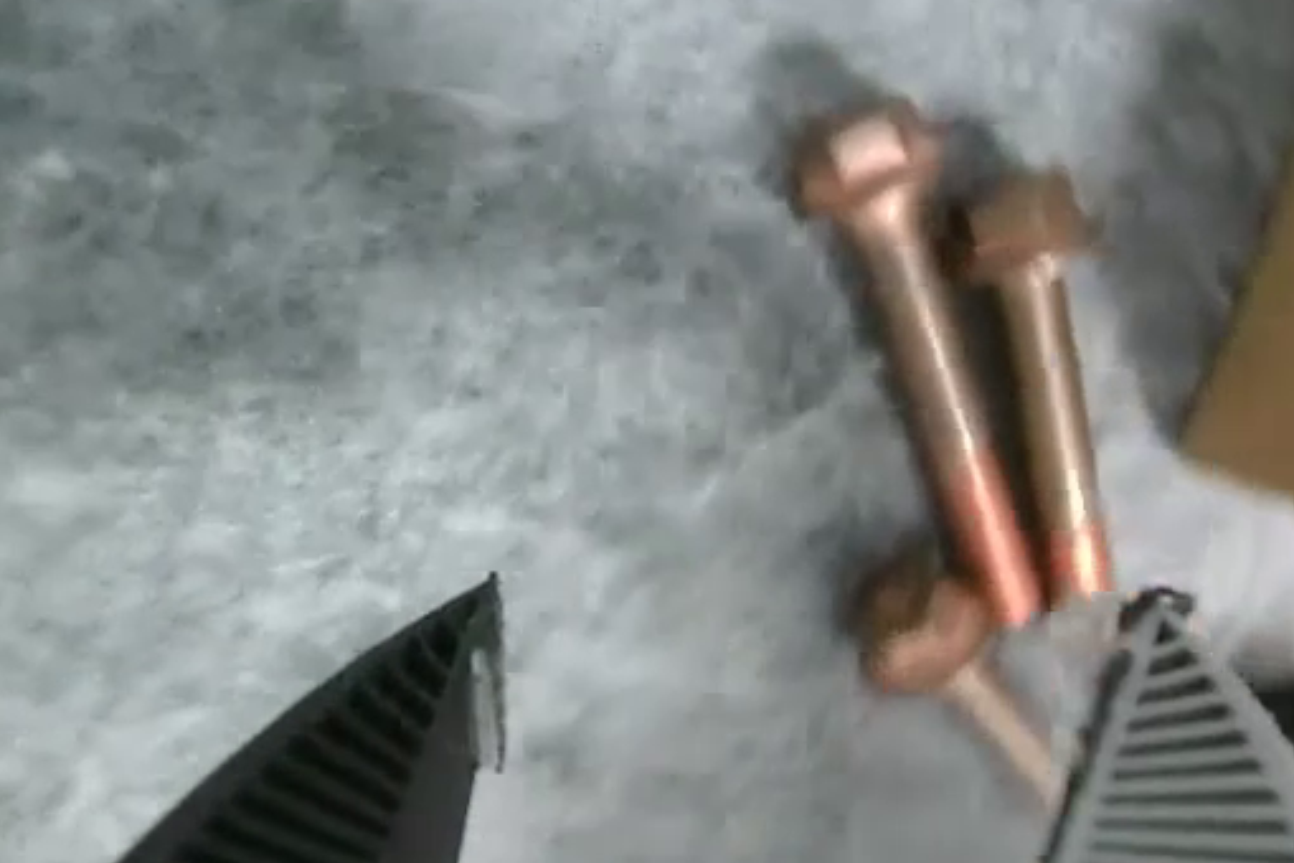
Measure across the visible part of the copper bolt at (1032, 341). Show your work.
True size ~ 5.8 cm
Edge pixels: (1020, 175), (1051, 588)
Apparent size = sqrt((1051 - 1020)**2 + (588 - 175)**2) = 414 px
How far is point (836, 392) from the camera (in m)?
0.158
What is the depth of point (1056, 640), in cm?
17.0
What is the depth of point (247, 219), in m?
0.140
